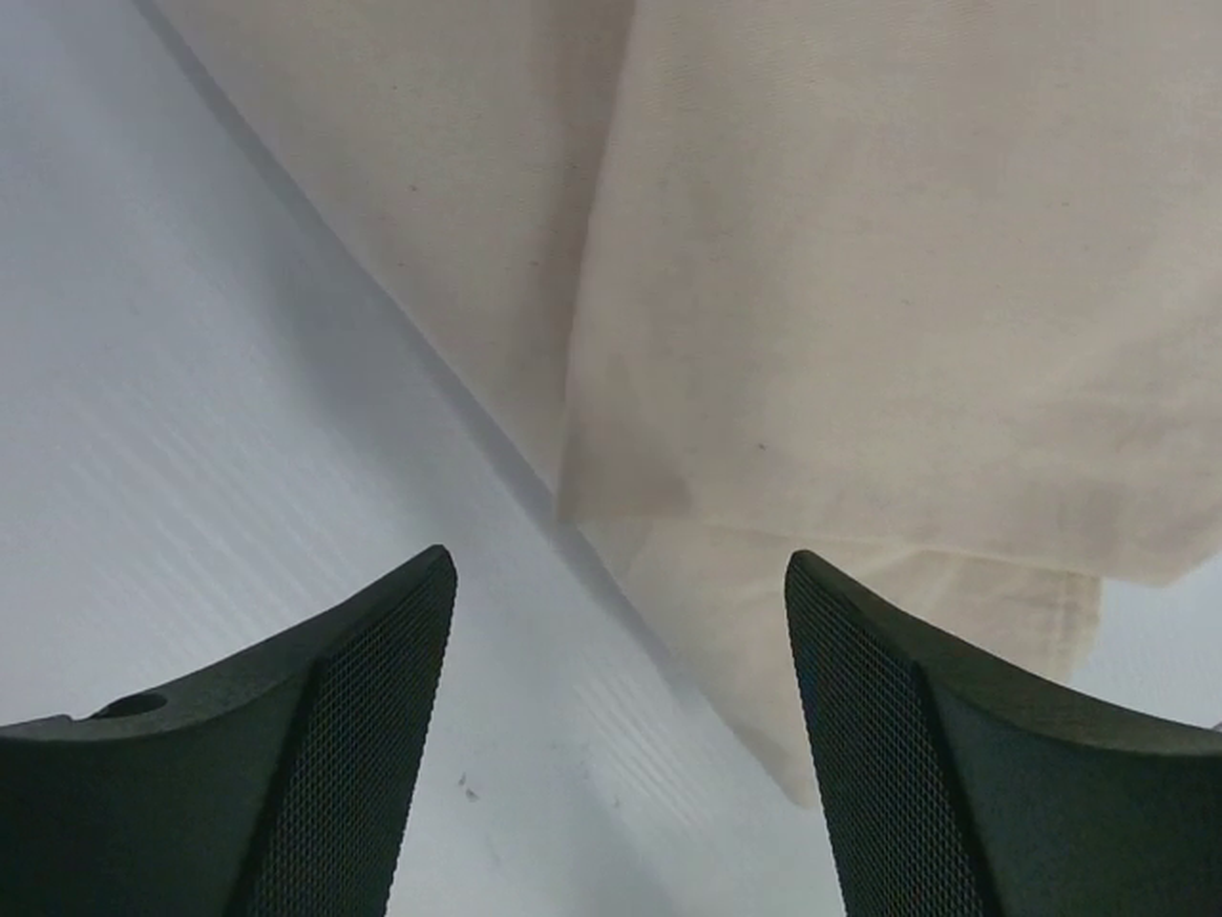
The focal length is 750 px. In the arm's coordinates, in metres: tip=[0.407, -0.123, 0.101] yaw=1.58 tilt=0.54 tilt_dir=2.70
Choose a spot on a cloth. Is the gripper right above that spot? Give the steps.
Cloth: at (846, 281)
Spot straight below the gripper: (567, 467)
Error right in the picture: about 0.068 m
Error up in the picture: about 0.048 m
Picture right, in the arm's axes = (cos(yaw), sin(yaw)) = (cos(1.58), sin(1.58)) = (-0.009, 1.000)
Picture up, in the arm's axes = (-sin(yaw), cos(yaw)) = (-1.000, -0.009)
Move = error right * picture right + error up * picture up = 0.068 * (-0.009, 1.000) + 0.048 * (-1.000, -0.009) = (-0.049, 0.068) m
Goal = tip + move = (0.407, -0.123) + (-0.049, 0.068) = (0.358, -0.055) m
Length of the move = sqrt((-0.049)^2 + 0.068^2) = 0.084 m
Lined up (within 0.02 m)? 0.084 >= 0.02, so no
